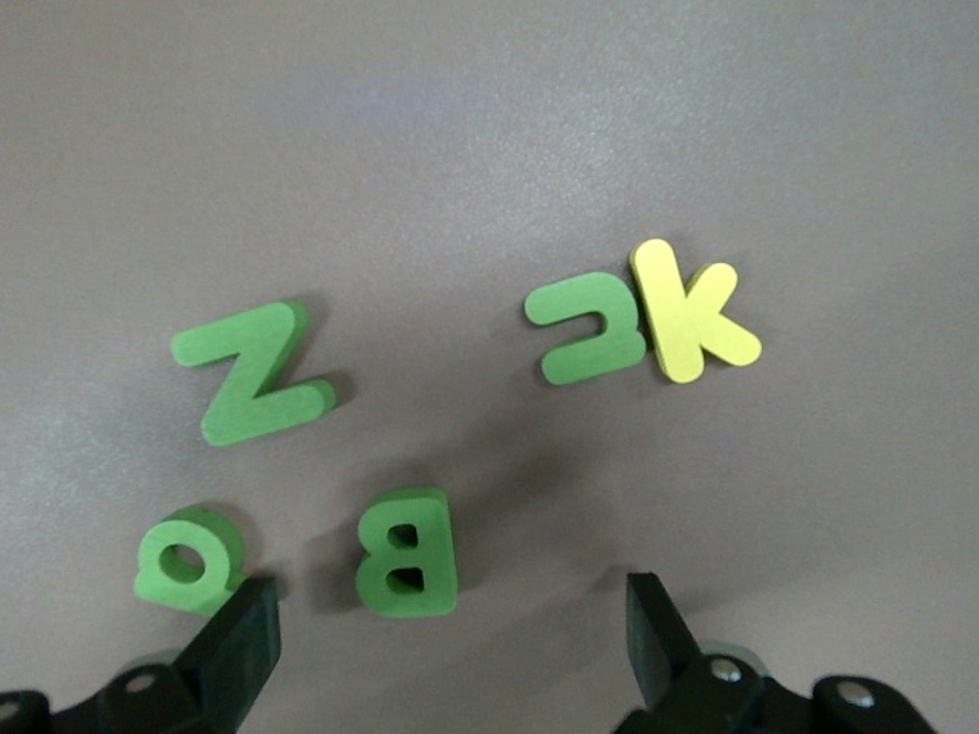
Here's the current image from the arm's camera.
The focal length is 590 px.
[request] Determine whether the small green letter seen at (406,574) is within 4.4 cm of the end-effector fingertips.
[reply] Yes.
